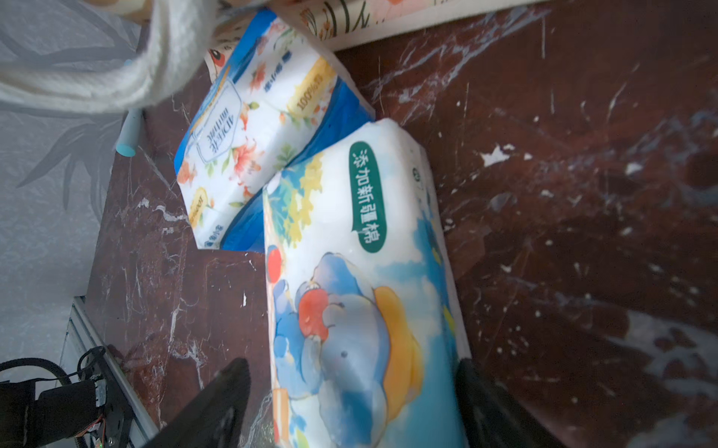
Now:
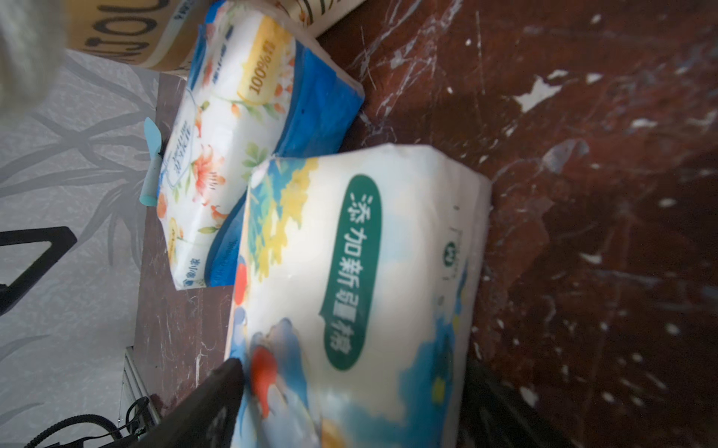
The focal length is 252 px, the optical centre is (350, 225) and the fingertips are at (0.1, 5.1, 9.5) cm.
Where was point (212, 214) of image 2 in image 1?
[243, 193]
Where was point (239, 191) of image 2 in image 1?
[267, 177]
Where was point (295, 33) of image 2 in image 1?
[338, 71]
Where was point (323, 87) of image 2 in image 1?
[348, 111]
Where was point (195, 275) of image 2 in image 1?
[216, 238]
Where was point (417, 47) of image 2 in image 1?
[421, 93]
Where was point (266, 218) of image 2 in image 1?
[290, 203]
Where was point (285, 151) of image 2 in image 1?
[309, 152]
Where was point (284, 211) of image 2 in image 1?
[306, 189]
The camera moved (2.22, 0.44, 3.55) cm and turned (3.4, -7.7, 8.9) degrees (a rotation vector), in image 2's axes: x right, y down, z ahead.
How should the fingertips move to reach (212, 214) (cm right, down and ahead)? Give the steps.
Match in image 1: (243, 193)
Lens distortion: small
With the camera's turn undone = (243, 193) rotated by (-3.4, 7.7, -8.9) degrees = (279, 223)
Parallax in x = 279 - 212 = 67 px
Pixels from centre = 279 - 350 = -71 px
Depth = (focal length * move right - pixels from centre * move ahead) / parallax = (252 * 2.22 - (-71) * 3.55) / 67 = (559.44 - (-252.05)) / 67 = 811.49 / 67 = 12.1 cm
Right of the camera = (x - centre x) * depth / focal length = (212 - 350) * 12.1 / 252 = -6.6 cm
Down from the camera = (y - centre y) * depth / focal length = (214 - 225) * 12.1 / 252 = -0.5 cm
From the fingertips = (right, down, depth) - fingertips = (-6.6, -0.5, 12.1) - (0.1, 5.1, 9.5) = (-6.7, -5.6, 2.6) cm
Between the fingers? no
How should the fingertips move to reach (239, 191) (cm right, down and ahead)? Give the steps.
Match in image 1: (267, 177)
Lens distortion: small
With the camera's turn undone = (267, 177) rotated by (-3.4, 7.7, -8.9) degrees = (299, 204)
Parallax in x = 299 - 239 = 60 px
Pixels from centre = 299 - 350 = -51 px
Depth = (focal length * move right - pixels from centre * move ahead) / parallax = (252 * 2.22 - (-51) * 3.55) / 60 = (559.44 - (-181.05)) / 60 = 740.49 / 60 = 12.3 cm
Right of the camera = (x - centre x) * depth / focal length = (239 - 350) * 12.3 / 252 = -5.4 cm
Down from the camera = (y - centre y) * depth / focal length = (191 - 225) * 12.3 / 252 = -1.7 cm
From the fingertips = (right, down, depth) - fingertips = (-5.4, -1.7, 12.3) - (0.1, 5.1, 9.5) = (-5.5, -6.8, 2.8) cm
Between the fingers? no
